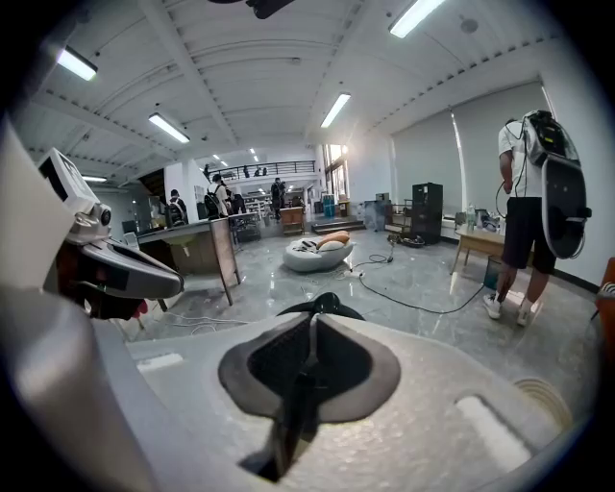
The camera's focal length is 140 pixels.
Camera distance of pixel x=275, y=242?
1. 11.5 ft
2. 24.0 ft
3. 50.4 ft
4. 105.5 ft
1. 11.5 ft

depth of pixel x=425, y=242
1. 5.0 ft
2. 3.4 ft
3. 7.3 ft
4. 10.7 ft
3. 7.3 ft

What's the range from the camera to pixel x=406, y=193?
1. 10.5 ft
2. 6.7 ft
1. 10.5 ft

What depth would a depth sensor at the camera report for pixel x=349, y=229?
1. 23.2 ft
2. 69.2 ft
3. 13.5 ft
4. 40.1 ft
3. 13.5 ft

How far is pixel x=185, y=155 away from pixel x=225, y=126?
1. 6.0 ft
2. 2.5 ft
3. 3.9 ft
1. 6.0 ft

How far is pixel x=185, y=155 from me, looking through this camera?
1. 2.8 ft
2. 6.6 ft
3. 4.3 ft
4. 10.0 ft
4. 10.0 ft

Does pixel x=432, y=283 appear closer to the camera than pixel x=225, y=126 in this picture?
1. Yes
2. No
1. Yes

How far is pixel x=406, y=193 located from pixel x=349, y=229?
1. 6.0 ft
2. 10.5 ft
1. 6.0 ft

